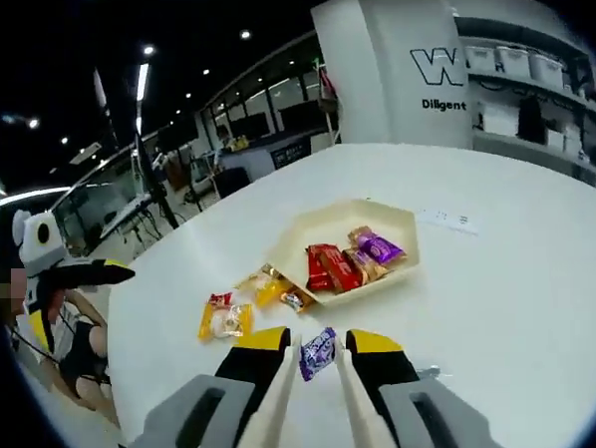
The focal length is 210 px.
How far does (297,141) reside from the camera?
2319 millimetres

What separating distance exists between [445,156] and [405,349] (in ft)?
2.311

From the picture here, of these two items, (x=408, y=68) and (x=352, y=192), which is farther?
(x=408, y=68)

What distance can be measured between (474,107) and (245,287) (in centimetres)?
247.5

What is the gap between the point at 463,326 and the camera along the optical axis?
0.471 ft

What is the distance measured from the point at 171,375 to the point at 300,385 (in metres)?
0.171

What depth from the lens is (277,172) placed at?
0.853m

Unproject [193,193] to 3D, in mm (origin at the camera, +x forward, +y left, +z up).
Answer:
(3125, 1707, 516)

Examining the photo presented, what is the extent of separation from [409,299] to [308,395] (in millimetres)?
147

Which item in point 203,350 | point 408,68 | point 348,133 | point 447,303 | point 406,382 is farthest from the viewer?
point 348,133

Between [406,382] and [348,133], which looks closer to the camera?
[406,382]

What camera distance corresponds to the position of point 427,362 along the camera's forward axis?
0.132 meters

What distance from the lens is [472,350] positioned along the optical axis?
0.118m

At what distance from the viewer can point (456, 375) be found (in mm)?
107

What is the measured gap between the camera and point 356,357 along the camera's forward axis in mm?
70

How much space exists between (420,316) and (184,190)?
4711 millimetres

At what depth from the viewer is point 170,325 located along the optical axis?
0.842ft

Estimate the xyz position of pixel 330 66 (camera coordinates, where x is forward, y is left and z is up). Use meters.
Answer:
(2.056, -0.350, 1.965)

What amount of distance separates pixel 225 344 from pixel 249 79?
16.403 ft

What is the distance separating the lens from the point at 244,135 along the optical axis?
269.0cm

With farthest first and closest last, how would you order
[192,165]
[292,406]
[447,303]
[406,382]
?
[192,165], [447,303], [292,406], [406,382]

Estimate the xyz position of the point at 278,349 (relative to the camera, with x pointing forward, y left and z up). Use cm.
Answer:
(7.7, 0.9, -5.2)

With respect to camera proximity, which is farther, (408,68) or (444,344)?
(408,68)
